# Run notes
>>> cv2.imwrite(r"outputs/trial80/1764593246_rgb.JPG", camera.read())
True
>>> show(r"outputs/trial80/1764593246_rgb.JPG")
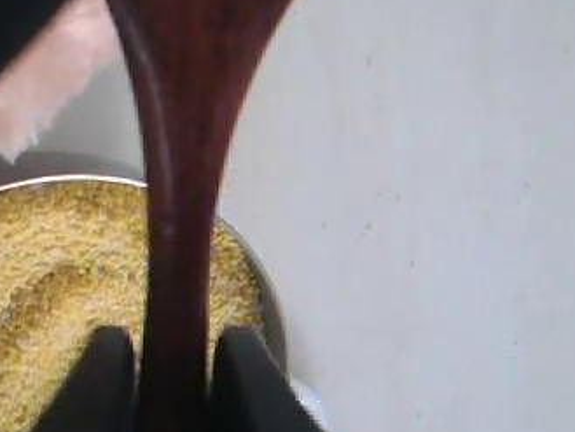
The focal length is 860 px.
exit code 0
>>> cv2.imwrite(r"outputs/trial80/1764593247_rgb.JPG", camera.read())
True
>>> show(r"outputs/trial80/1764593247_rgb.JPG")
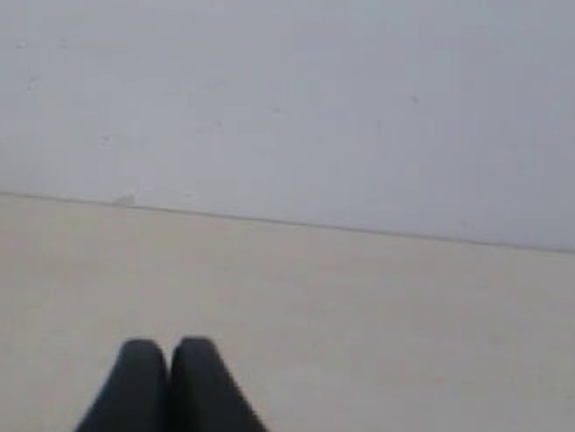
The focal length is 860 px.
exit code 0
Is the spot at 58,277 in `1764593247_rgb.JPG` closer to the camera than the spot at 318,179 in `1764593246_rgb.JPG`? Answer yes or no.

no

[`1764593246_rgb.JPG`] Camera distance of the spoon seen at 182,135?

9.7 cm

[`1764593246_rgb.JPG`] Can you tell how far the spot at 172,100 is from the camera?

9.6 cm

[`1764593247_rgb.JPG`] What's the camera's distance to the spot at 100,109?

69.2 cm

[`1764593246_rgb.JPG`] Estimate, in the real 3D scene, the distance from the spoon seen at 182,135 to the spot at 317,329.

27.5 cm

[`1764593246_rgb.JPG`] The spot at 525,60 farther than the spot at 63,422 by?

29.0 cm

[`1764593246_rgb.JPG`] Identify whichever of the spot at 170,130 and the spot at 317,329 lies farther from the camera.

the spot at 317,329

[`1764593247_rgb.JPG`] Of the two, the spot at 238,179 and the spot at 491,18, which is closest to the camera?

the spot at 491,18

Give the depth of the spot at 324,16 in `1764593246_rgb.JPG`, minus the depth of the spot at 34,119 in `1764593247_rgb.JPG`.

-38.8 cm

